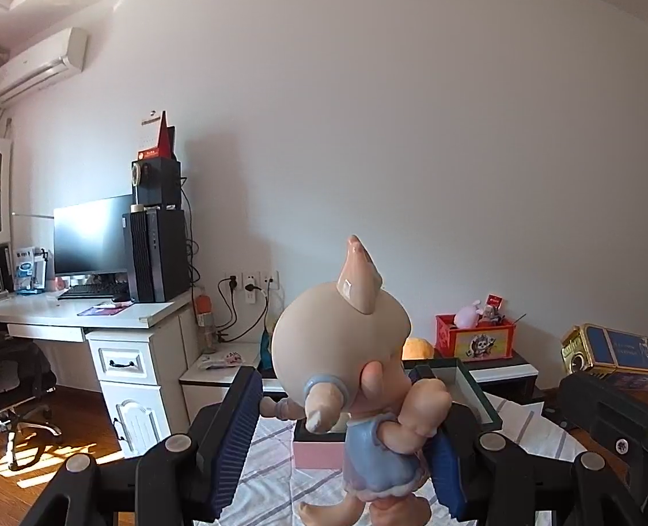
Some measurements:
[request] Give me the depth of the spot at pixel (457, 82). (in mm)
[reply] Approximately 1499 mm.
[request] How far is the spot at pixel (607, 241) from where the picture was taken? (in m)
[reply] Approximately 1.540 m.
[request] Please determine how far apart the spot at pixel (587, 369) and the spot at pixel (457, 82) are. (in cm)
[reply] Approximately 177.4 cm.
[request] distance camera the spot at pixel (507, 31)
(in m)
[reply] Approximately 1.445 m.
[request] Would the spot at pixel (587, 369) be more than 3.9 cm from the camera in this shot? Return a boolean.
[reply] True
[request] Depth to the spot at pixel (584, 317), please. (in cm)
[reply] Approximately 158.8 cm.
